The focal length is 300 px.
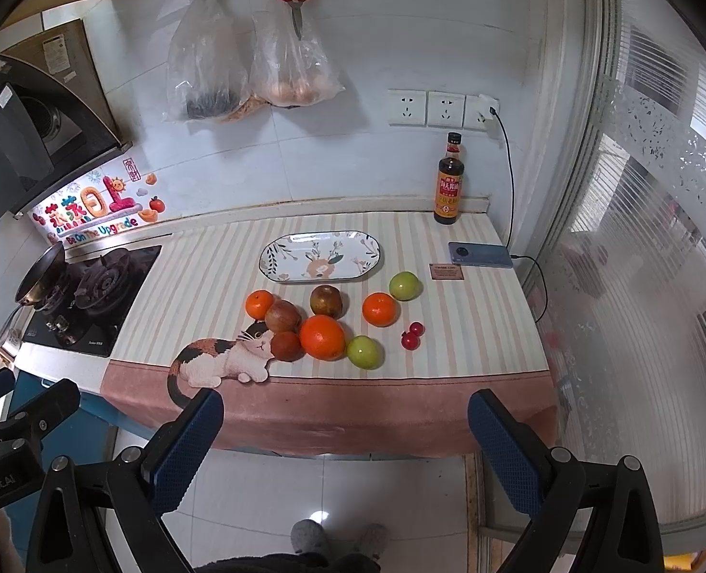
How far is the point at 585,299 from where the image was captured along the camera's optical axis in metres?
0.480

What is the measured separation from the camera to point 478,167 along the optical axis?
0.675 m

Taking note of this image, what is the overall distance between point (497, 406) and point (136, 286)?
0.888 meters

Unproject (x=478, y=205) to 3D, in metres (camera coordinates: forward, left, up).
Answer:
(0.756, -0.350, 0.229)

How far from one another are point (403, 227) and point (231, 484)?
47.73 inches

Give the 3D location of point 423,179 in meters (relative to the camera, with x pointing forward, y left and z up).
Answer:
(0.720, -0.181, 0.277)

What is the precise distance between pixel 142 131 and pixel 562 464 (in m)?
0.916

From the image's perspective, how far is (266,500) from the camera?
0.948 m

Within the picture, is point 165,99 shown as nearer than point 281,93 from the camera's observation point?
No

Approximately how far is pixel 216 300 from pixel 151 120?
511mm

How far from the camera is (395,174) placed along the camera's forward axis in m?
0.711

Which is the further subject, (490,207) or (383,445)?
(490,207)

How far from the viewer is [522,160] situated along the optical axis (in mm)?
583

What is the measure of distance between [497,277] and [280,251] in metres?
0.513

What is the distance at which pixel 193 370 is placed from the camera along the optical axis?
0.512 m

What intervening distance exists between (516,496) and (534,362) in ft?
1.670

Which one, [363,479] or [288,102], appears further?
[363,479]

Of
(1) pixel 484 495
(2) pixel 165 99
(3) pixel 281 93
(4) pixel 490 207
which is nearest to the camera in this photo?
(3) pixel 281 93

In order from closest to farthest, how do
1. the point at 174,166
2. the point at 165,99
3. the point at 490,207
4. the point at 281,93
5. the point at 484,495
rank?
1. the point at 281,93
2. the point at 165,99
3. the point at 174,166
4. the point at 490,207
5. the point at 484,495

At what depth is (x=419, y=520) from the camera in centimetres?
87.7

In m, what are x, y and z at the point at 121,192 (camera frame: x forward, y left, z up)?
(0.693, 0.727, 0.313)

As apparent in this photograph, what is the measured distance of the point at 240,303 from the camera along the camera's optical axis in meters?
0.614

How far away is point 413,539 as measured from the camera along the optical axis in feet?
2.699
